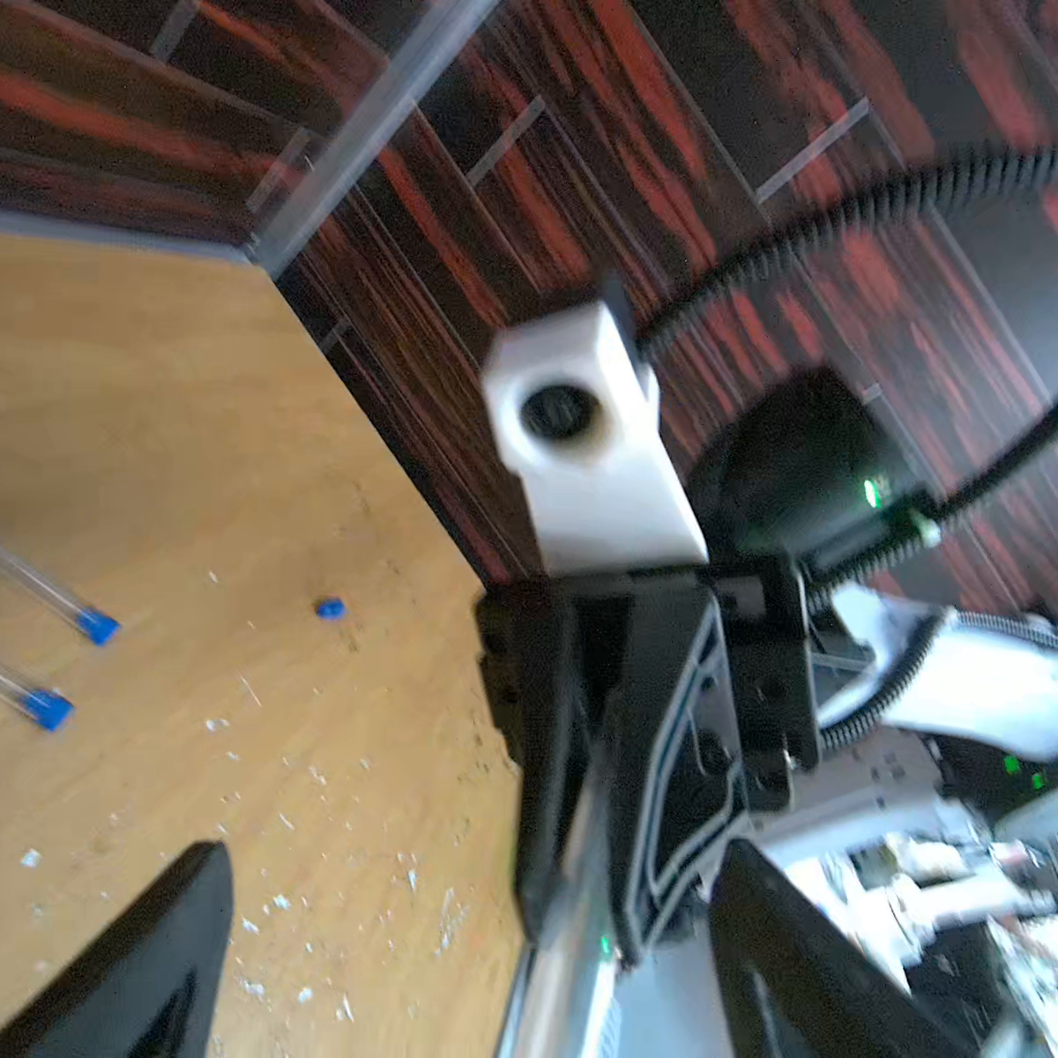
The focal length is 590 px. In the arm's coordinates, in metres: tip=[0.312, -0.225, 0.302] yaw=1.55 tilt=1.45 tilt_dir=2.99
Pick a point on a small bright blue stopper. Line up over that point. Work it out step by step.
Small bright blue stopper: pixel (48, 709)
Going straight down, the gripper lands: below the picture
Gap right in the picture ≈ -0.039 m
Gap up in the picture ≈ 0.159 m
Picture right, in the arm's axes = (cos(yaw), sin(yaw)) = (cos(1.55), sin(1.55)) = (0.021, 1.000)
Picture up, in the arm's axes = (-sin(yaw), cos(yaw)) = (-1.000, 0.021)
Move = gap right × picture right + gap up × picture up = -0.039 × (0.021, 1.000) + 0.159 × (-1.000, 0.021) = (-0.160, -0.036) m
Target = tip + move = (0.312, -0.225) + (-0.160, -0.036) = (0.152, -0.261) m
Length of the move = √((-0.160)² + (-0.036)²) = 0.164 m
Lined up before the move (within 0.02 m)? 0.164 ≥ 0.02, so no
